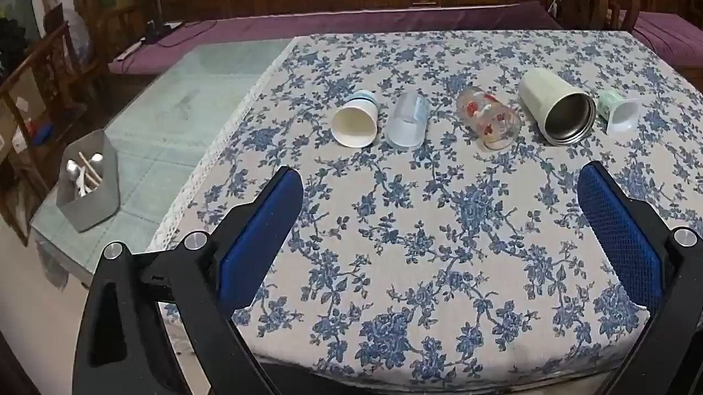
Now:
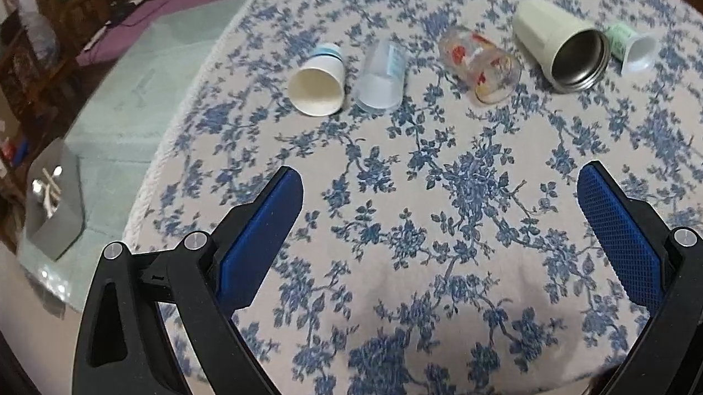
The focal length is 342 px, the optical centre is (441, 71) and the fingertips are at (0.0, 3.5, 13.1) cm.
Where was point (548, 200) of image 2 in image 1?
[533, 223]
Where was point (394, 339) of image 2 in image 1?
[400, 315]
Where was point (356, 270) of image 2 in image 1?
[375, 262]
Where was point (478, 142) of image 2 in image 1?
[482, 177]
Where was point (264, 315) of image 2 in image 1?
[292, 291]
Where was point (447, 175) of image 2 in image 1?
[455, 199]
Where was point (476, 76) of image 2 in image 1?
[484, 127]
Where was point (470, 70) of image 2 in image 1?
[479, 122]
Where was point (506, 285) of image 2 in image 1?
[494, 282]
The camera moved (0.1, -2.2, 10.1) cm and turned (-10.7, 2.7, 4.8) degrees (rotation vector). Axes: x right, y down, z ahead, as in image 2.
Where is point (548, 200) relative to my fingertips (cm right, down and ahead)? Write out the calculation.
In image 1: (533, 223)
Lens distortion: too large to triangulate
Depth ≈ 29.5 cm
Right of the camera ≈ 10.1 cm
Down from the camera ≈ 12.3 cm
Offset = (right, down, depth) - fingertips = (10.1, 12.3, 29.5) - (0.0, 3.5, 13.1) = (10.1, 8.8, 16.4) cm
Is that point where the fingertips would close? no
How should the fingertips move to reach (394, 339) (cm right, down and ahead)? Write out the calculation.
In image 1: (400, 315)
Lens distortion: too large to triangulate
Depth ≈ 20.1 cm
Right of the camera ≈ -3.6 cm
Down from the camera ≈ 20.6 cm
Offset = (right, down, depth) - fingertips = (-3.6, 20.6, 20.1) - (0.0, 3.5, 13.1) = (-3.6, 17.1, 7.0) cm
Is that point where the fingertips would close? no
